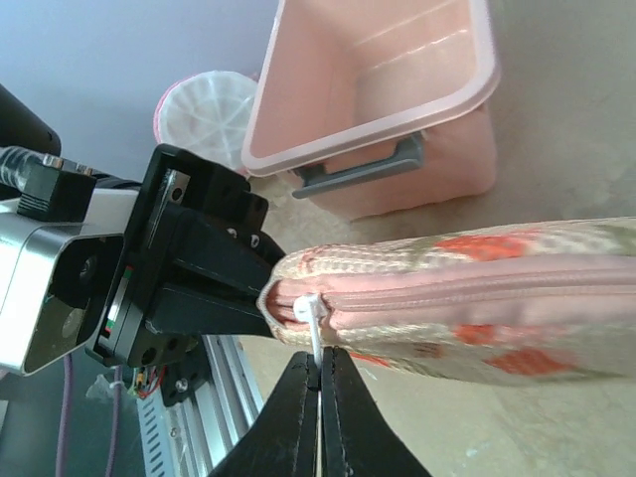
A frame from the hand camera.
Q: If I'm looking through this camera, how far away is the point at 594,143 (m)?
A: Its depth is about 0.333 m.
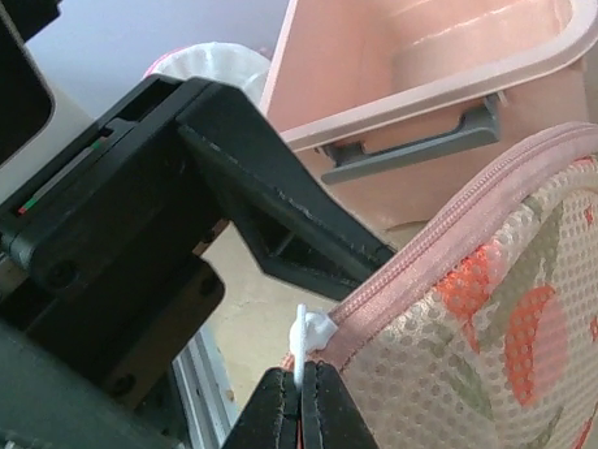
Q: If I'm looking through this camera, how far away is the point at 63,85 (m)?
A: Its depth is about 0.623 m.
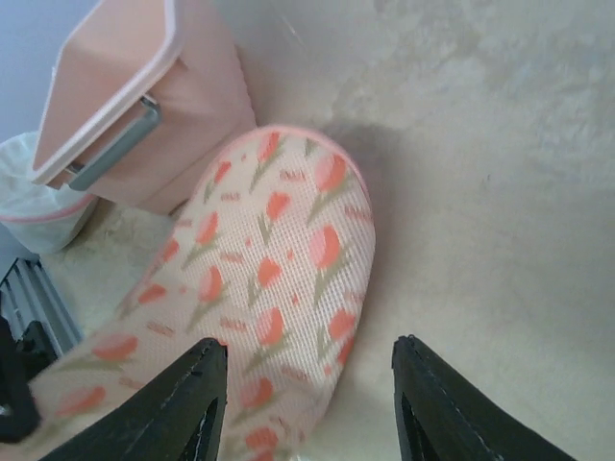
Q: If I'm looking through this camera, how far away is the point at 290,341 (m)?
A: Its depth is about 0.228 m.
